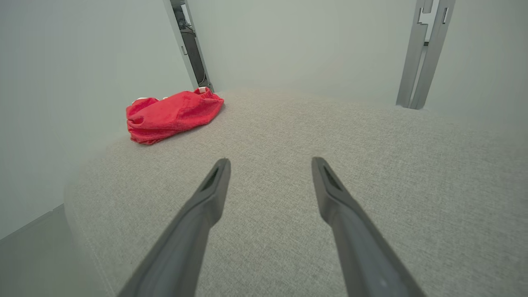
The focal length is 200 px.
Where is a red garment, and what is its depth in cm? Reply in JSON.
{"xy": [158, 119], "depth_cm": 37.9}
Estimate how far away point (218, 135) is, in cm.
36.7
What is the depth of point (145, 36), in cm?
77.1
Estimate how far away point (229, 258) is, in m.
0.190
